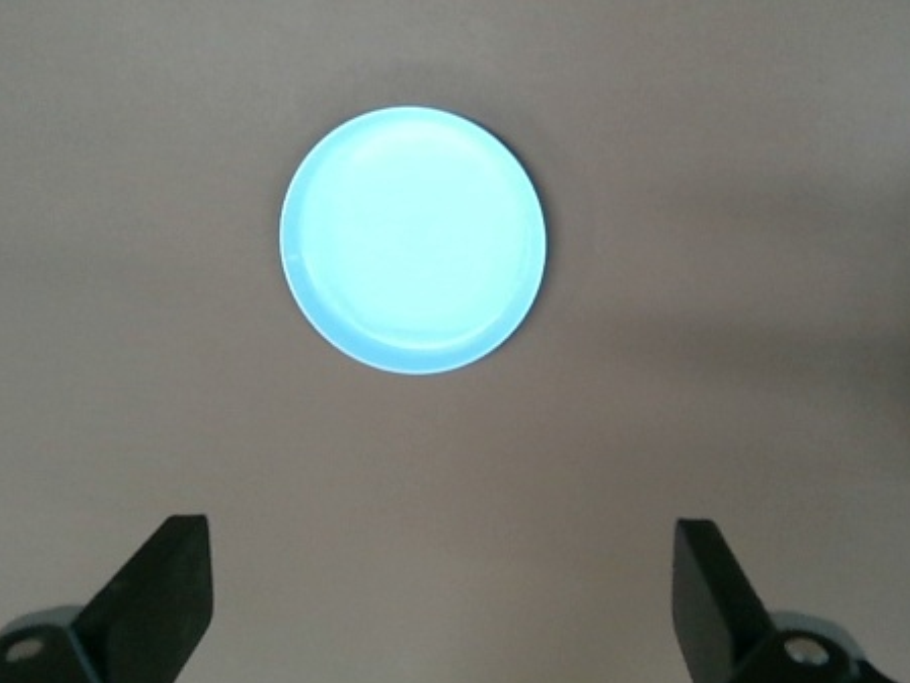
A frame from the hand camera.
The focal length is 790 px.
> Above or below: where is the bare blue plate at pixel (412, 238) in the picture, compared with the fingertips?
Above
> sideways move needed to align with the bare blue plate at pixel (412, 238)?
Left by 4.5cm
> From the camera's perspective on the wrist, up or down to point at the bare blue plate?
Up
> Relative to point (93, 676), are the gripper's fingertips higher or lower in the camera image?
Higher
